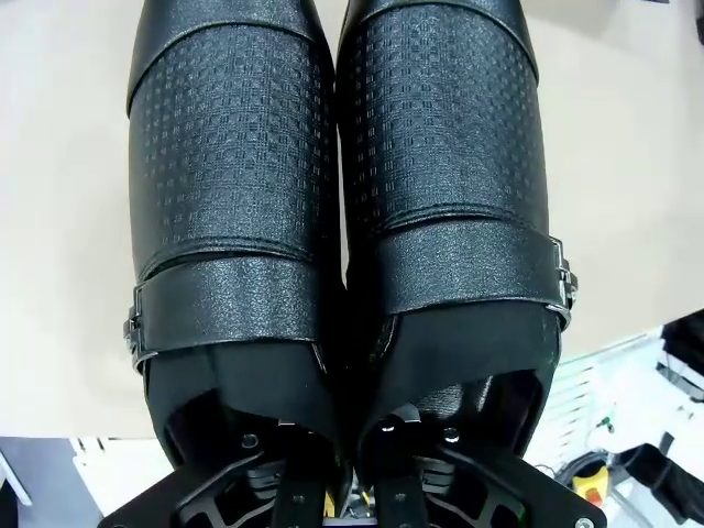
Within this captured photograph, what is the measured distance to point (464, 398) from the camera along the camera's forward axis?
0.343 ft

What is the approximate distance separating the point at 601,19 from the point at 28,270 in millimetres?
528

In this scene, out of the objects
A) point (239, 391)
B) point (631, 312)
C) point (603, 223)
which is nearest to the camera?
point (239, 391)

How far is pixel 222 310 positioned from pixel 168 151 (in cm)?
4.8

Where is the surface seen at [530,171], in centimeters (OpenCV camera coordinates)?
(5.6, -3.1, 11.3)

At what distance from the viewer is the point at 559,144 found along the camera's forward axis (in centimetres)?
29.8

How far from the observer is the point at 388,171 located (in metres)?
0.110

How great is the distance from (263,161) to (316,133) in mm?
20

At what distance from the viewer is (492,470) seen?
0.286ft

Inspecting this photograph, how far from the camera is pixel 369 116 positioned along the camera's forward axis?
11.4 cm

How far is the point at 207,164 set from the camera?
99 millimetres

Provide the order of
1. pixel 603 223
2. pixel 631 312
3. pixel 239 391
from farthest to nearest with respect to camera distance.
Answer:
1. pixel 631 312
2. pixel 603 223
3. pixel 239 391

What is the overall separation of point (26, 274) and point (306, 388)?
24.5cm

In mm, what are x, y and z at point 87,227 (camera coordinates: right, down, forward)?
(-172, -28, 220)

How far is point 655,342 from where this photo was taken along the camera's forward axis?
0.648m

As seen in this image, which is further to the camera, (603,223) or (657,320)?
(657,320)

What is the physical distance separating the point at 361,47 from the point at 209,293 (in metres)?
0.087

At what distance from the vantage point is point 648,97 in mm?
315

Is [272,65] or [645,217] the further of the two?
[645,217]

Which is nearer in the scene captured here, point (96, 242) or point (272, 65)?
point (272, 65)

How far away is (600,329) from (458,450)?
0.377 m

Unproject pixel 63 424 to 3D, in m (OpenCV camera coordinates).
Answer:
(-0.236, 0.126, 0.249)

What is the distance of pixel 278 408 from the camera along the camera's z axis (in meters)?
0.096
